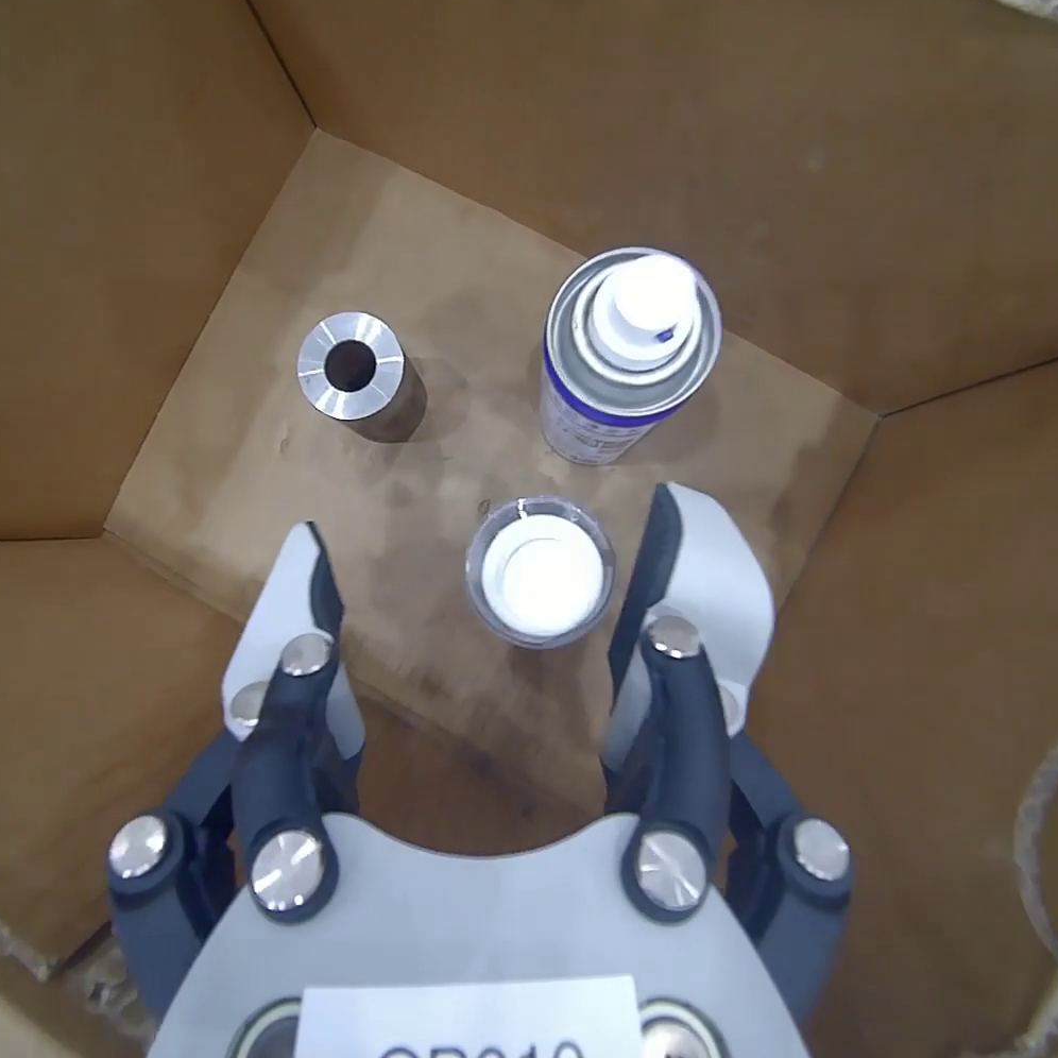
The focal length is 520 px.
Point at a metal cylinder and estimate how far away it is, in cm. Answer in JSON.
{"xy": [356, 376], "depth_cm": 19.5}
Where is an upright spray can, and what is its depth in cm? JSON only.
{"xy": [632, 355], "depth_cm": 11.6}
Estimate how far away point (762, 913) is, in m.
0.067
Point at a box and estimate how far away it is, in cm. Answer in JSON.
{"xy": [585, 95], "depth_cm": 14.4}
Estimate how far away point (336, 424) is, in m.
0.240
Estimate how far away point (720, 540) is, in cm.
9.1
